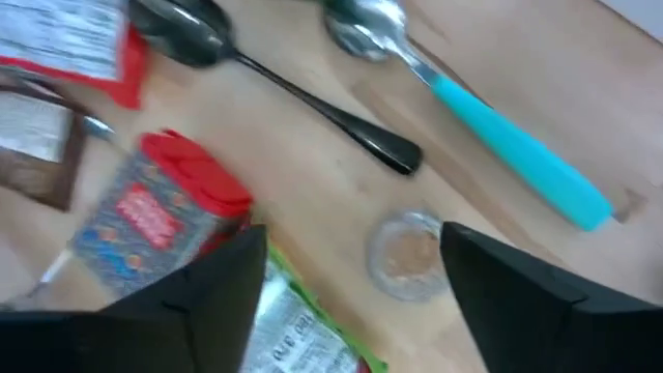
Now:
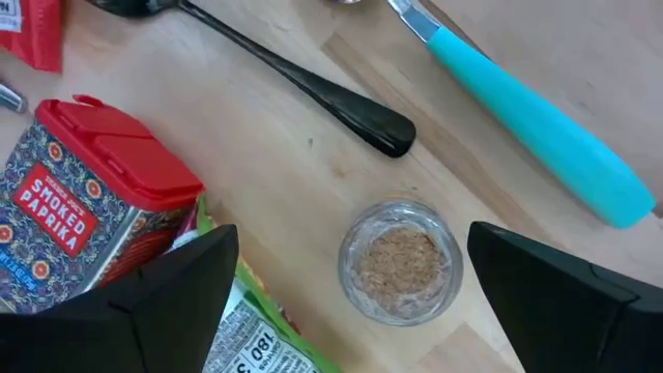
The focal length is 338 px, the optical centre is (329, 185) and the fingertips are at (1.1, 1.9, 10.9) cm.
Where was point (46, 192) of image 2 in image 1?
[139, 202]
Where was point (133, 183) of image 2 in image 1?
[207, 196]
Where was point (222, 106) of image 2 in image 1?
[269, 135]
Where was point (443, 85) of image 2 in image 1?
[444, 119]
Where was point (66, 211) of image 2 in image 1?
[155, 217]
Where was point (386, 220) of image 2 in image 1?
[400, 222]
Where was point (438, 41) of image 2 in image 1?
[440, 86]
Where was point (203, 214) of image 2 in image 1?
[256, 221]
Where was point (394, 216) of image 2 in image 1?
[405, 219]
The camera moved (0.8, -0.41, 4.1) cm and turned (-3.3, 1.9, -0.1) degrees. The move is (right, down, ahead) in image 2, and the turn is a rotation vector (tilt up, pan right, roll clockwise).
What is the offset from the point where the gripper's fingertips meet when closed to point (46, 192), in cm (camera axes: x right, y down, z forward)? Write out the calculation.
In image 1: (139, 202)
Lens distortion: small
With the camera's turn undone = (139, 202) rotated by (3.3, -1.9, 0.1) degrees = (124, 182)
Disparity in x = 124 − 46 = 78 px
Pixels from centre = 124 − 329 = -205 px
Depth = (focal length × move right − pixels from centre × move ahead) / disparity = (338 × 0.8 − (-205) × 4.1) / 78 = (270.4 − (-840.5)) / 78 = 1110.9 / 78 = 14.2 cm
Right of the camera ≈ -12.1 cm
Down from the camera ≈ 0.3 cm
Offset = (right, down, depth) − fingertips = (-12.1, 0.3, 14.2) − (1.1, 1.9, 10.9) = (-13.2, -1.6, 3.3) cm
Between the fingers? no
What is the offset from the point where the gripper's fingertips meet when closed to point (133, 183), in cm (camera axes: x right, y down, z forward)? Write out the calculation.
In image 1: (207, 196)
Lens distortion: small
With the camera's turn undone = (207, 196) rotated by (3.3, -1.9, 0.1) degrees = (194, 176)
Disparity in x = 194 − 133 = 61 px
Pixels from centre = 194 − 329 = -135 px
Depth = (focal length × move right − pixels from centre × move ahead) / disparity = (338 × 0.8 − (-135) × 4.1) / 61 = (270.4 − (-553.5)) / 61 = 823.9 / 61 = 13.5 cm
Right of the camera = (x − centre x) × depth / focal length = (133 − 329) × 13.5 / 338 = -7.8 cm
Down from the camera = (y − centre y) × depth / focal length = (183 − 185) × 13.5 / 338 = -0.1 cm
Offset = (right, down, depth) − fingertips = (-7.8, -0.1, 13.5) − (1.1, 1.9, 10.9) = (-8.9, -2.0, 2.6) cm
Between the fingers? no
